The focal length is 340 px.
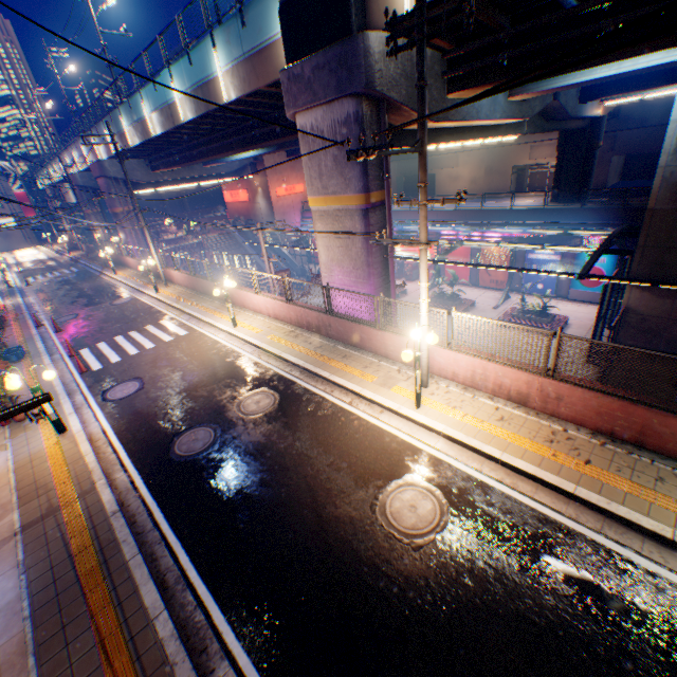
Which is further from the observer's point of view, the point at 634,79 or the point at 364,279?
the point at 634,79

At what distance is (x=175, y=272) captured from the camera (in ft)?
76.9

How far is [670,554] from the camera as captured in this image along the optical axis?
5477 mm

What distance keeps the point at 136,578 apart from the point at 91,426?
6321 mm

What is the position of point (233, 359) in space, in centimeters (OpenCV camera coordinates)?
(-419, 82, 1346)

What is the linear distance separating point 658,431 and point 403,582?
584 cm

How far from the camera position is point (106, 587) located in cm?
592

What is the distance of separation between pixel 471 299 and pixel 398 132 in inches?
741

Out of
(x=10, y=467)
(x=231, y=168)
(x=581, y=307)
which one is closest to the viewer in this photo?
(x=10, y=467)

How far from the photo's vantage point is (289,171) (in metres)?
44.0

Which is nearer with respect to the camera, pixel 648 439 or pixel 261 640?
pixel 261 640

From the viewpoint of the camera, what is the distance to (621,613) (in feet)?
16.1

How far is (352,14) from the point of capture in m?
9.54

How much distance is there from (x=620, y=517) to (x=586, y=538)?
0.75 meters

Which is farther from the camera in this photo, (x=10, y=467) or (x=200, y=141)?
(x=200, y=141)

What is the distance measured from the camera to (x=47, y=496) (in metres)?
7.98

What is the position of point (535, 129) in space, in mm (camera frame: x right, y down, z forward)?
(12831, -13588, 22016)

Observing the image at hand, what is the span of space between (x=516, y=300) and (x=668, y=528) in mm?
26168

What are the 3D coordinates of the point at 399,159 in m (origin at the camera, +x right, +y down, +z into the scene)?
(10.00, -29.46, 55.62)

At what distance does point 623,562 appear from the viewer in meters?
5.48

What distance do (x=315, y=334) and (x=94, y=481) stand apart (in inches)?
331

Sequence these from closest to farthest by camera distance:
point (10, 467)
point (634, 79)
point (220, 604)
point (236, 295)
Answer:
point (220, 604) < point (10, 467) < point (236, 295) < point (634, 79)

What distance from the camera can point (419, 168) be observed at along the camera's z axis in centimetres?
734
